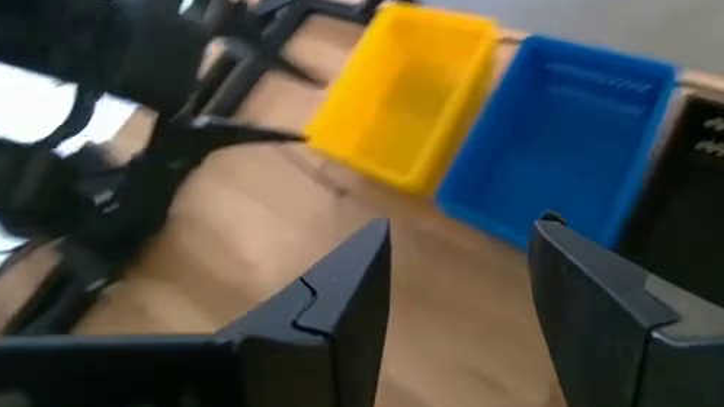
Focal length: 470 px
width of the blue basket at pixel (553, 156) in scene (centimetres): 14.2
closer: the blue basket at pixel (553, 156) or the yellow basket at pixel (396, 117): blue basket
